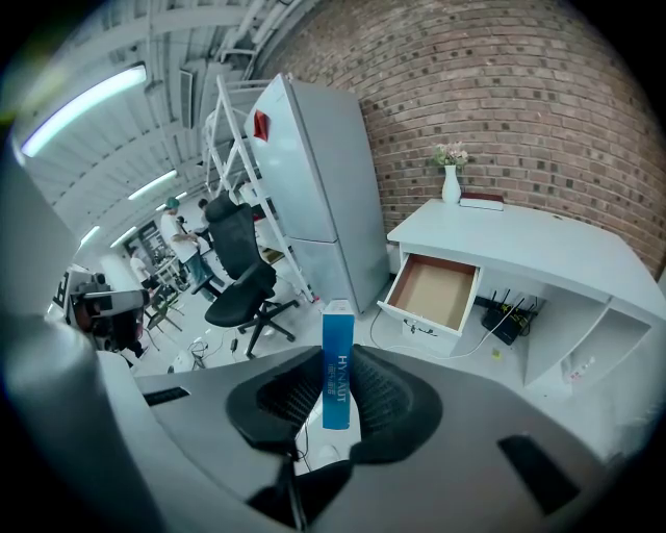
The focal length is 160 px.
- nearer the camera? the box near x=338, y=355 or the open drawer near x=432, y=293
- The box is the nearer one.
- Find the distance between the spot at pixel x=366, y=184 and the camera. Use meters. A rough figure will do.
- Estimated at 0.97 m.
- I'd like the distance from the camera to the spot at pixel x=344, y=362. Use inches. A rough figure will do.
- That's 4 in.
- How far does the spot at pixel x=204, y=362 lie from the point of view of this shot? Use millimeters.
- 1178 mm.
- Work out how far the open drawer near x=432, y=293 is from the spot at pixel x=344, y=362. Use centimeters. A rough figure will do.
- Estimated: 68 cm.
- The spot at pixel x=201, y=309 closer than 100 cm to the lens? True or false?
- False.
